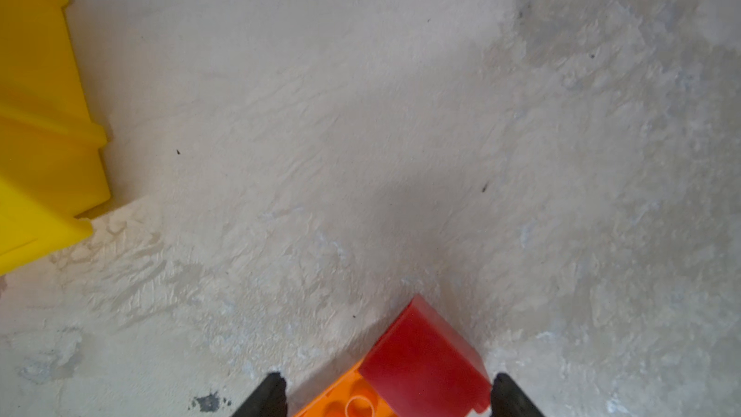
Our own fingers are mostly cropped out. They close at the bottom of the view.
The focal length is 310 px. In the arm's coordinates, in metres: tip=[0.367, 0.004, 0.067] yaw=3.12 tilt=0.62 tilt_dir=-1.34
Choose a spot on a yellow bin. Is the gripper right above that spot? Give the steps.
Yellow bin: pixel (27, 177)
Going straight down, the gripper lands at: (394, 377)
Offset right in the picture ≈ -0.150 m
Offset up in the picture ≈ 0.072 m
Picture right, in the arm's axes = (cos(yaw), sin(yaw)) = (cos(3.12), sin(3.12)) = (-1.000, 0.022)
Picture up, in the arm's axes = (-sin(yaw), cos(yaw)) = (-0.022, -1.000)
Move = offset right × picture right + offset up × picture up = -0.150 × (-1.000, 0.022) + 0.072 × (-0.022, -1.000) = (0.148, -0.075) m
New position = tip + move = (0.367, 0.004) + (0.148, -0.075) = (0.515, -0.071) m
Distance to move = √(0.148² + (-0.075)²) = 0.166 m
Lined up (within 0.02 m)? 0.166 ≥ 0.02, so no
